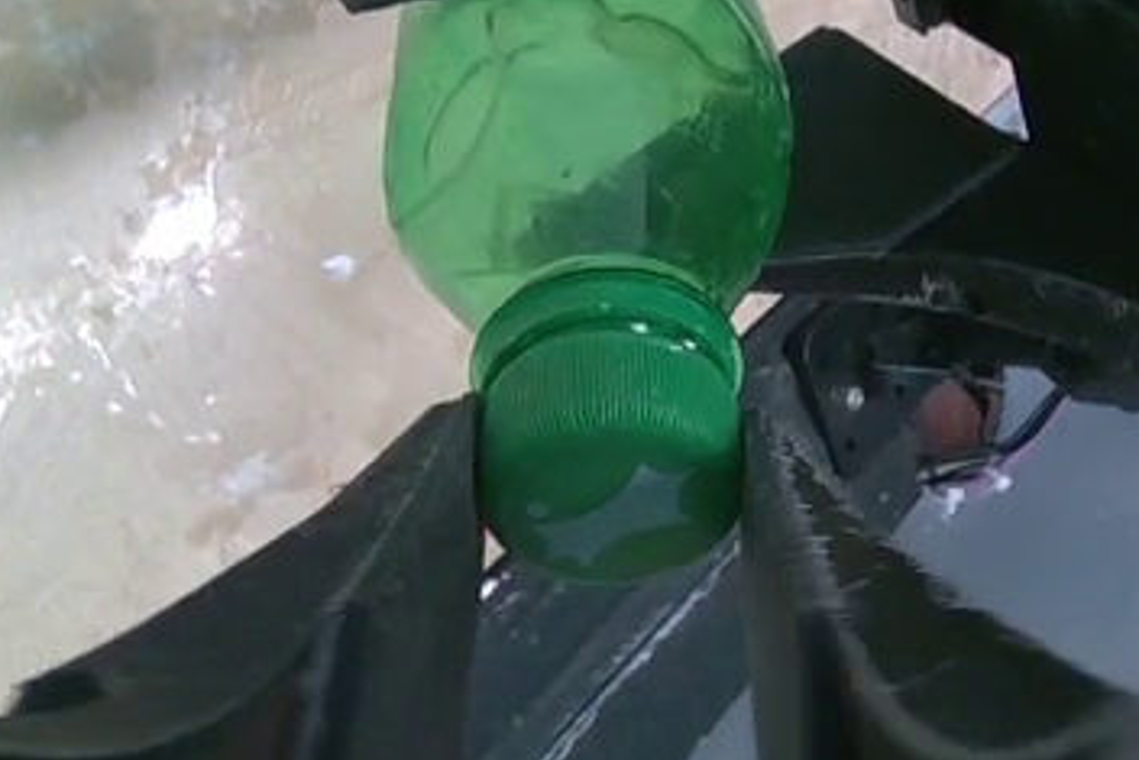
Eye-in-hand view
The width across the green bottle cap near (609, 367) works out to 2.8 centimeters.
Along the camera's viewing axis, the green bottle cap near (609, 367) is 13.6 centimeters out.
